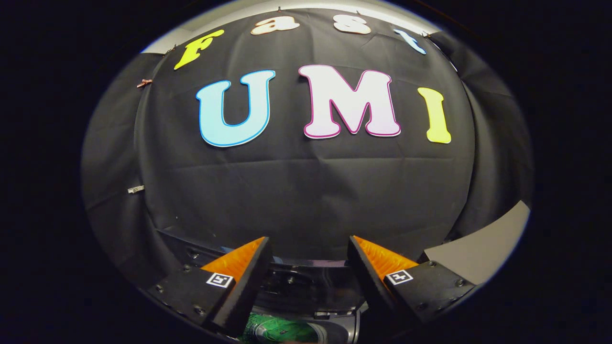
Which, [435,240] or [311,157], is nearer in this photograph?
[311,157]

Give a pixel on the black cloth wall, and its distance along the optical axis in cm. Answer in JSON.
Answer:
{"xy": [306, 191], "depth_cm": 51.1}

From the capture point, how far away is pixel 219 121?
0.444 metres

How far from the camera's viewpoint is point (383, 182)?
51.0 centimetres

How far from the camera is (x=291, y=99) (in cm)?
44.0

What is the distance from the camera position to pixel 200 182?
1.609ft

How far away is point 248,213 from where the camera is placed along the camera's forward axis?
524 millimetres

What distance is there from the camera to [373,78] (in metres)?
0.423

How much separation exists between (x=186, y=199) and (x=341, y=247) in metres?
0.689

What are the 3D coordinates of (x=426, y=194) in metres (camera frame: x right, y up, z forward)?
(0.488, -0.076, 0.524)

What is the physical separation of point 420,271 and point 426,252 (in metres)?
0.078

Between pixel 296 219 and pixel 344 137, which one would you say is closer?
pixel 344 137

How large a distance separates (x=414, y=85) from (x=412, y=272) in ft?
2.409

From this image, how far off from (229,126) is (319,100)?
1.022ft

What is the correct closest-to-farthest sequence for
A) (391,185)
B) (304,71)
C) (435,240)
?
(304,71)
(391,185)
(435,240)

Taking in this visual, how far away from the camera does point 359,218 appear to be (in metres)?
0.537

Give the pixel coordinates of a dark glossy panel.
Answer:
[310, 282]

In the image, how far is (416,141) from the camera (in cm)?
47.9

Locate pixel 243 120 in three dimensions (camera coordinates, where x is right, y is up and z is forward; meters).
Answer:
(-0.221, 0.221, 0.449)
